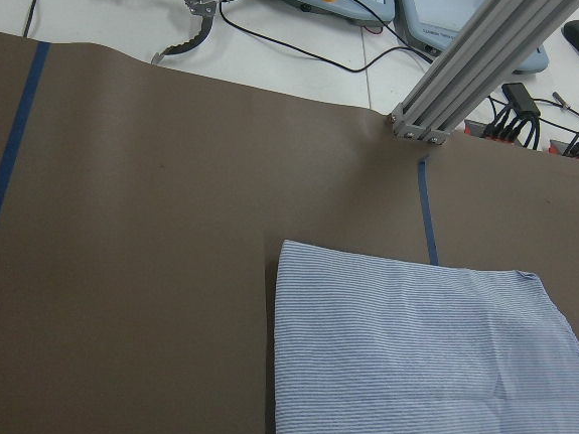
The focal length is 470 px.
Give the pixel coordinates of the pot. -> I don't see the pot anywhere in the frame.
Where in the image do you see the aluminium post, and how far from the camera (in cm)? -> x=483, y=56, 42.9 centimeters
